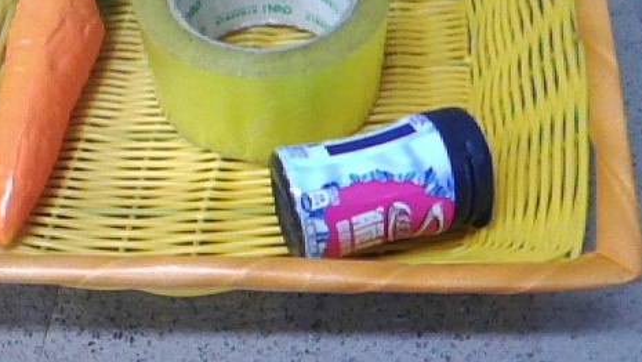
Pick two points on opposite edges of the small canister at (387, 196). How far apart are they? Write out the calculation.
Real size ≈ 4.3 cm
Edge pixels: (372, 132), (398, 242)
Size in the image = √((398 - 372)² + (242 - 132)²) = 113 px
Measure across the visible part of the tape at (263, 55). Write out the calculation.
Real size ≈ 9.9 cm
Edge pixels: (149, 64), (381, 64)
Size in the image = 381 - 149 = 232 px
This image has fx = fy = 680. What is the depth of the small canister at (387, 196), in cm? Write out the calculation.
Distance from the camera = focal length × real size / size in the image = 680 × 4.3 / 113 = 25.9 cm
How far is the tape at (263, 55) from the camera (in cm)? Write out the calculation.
Distance from the camera = focal length × real size / size in the image = 680 × 9.9 / 232 = 29.0 cm
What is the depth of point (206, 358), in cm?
26.9
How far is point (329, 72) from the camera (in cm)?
27.3
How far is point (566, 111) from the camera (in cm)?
26.2
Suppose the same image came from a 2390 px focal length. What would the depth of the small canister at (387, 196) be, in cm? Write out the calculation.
Distance from the camera = focal length × real size / size in the image = 2390 × 4.3 / 113 = 90.9 cm
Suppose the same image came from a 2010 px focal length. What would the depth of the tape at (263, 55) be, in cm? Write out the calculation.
Distance from the camera = focal length × real size / size in the image = 2010 × 9.9 / 232 = 85.8 cm
